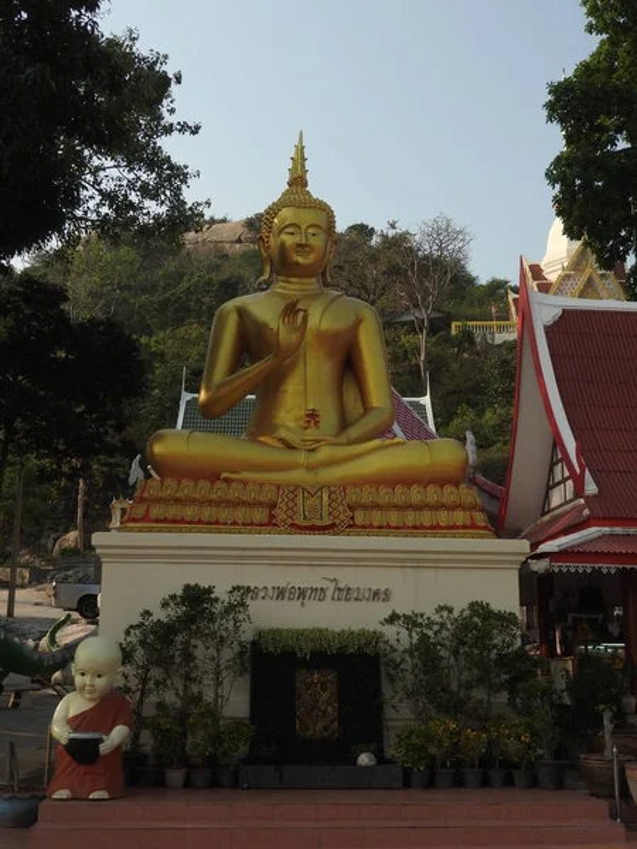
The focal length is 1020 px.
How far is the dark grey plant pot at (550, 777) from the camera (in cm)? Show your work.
Endpoints: (535, 771), (565, 771)
Physical size ≈ 19.6 cm
Apparent size = 565 − 535 = 30 px
Depth = focal length × physical size ÷ apparent size = 1020 × 19.6 ÷ 30 = 666.4 cm
